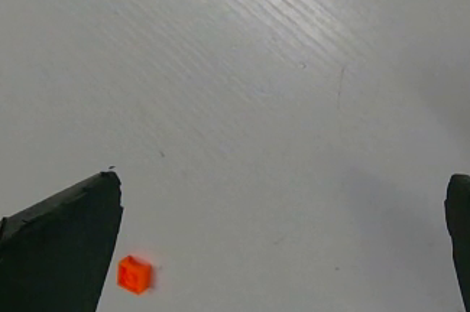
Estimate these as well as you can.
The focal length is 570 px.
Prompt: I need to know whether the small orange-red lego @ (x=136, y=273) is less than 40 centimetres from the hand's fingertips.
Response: yes

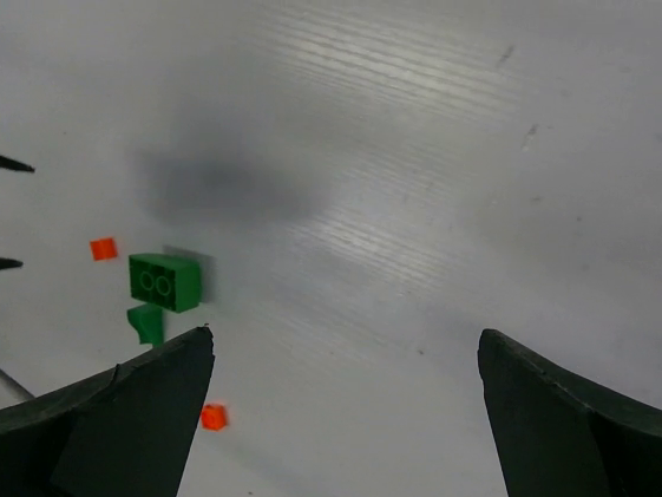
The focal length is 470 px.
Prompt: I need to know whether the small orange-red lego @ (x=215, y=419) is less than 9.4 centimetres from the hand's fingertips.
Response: no

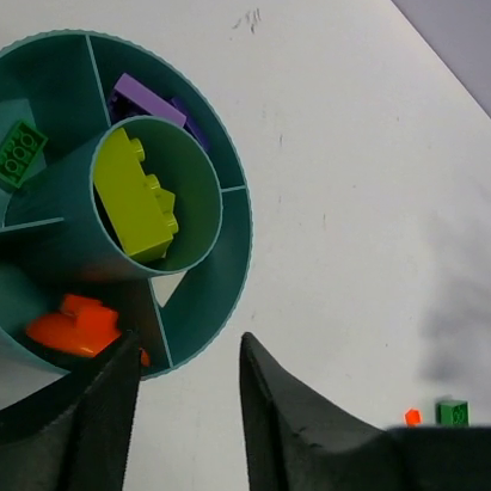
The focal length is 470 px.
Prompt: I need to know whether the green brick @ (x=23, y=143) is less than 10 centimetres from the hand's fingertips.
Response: no

